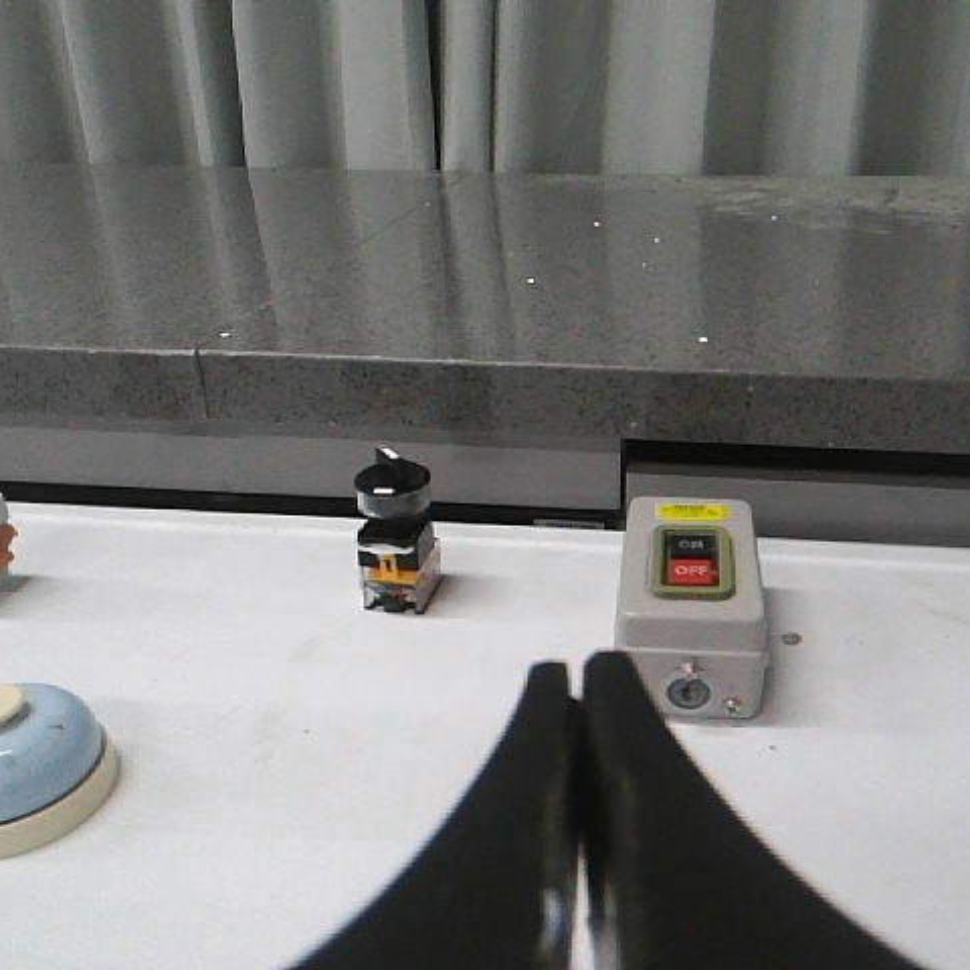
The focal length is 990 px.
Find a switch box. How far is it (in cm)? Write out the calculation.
Position in the image: (692, 607)
Edge pixels: (619, 606), (763, 610)
Apparent size = √((763 − 619)² + (610 − 606)²) = 144 px
Actual size ≈ 5.5 cm
Distance from the camera = focal length × actual size ÷ apparent size = 990 × 5.5 ÷ 144 = 37.8 cm
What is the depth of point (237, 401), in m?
0.529
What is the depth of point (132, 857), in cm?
33.8
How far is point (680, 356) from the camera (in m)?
0.515
